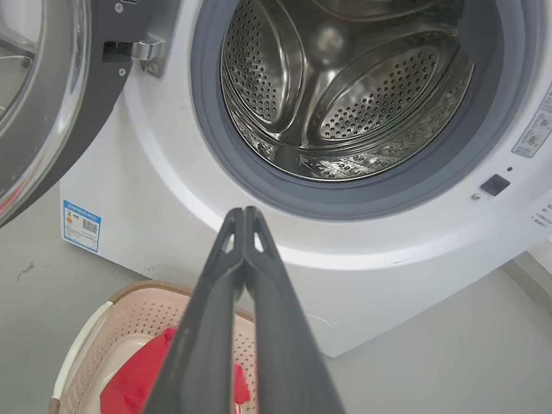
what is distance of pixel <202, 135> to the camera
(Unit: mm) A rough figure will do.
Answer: 355
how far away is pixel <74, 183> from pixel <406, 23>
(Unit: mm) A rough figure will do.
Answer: 680
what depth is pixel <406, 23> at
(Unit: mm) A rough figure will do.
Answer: 572
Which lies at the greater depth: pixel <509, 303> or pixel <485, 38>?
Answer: pixel <509, 303>
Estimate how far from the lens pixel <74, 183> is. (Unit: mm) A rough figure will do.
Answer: 405
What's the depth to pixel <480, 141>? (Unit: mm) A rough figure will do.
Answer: 315
